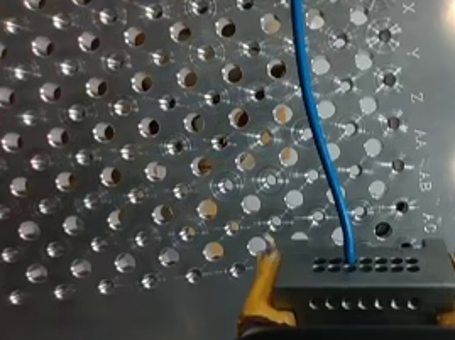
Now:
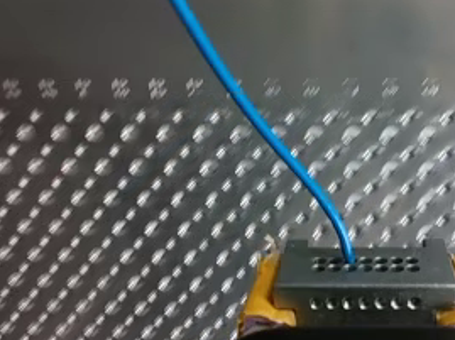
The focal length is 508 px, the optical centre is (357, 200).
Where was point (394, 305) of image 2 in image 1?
moved
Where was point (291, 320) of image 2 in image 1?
moved
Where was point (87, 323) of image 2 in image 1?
out of view
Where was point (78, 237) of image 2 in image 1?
out of view
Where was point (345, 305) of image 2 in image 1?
moved
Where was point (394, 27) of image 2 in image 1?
out of view
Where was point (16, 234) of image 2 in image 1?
out of view
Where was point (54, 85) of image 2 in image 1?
out of view
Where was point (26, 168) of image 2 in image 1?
out of view
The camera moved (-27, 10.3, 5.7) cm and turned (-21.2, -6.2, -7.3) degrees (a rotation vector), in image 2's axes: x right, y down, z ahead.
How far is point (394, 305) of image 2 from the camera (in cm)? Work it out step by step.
Match in image 1: it moved, so can't triangulate
Depth: about 11.5 cm
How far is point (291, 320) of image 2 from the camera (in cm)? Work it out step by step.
Match in image 1: it moved, so can't triangulate
Depth: about 11.4 cm
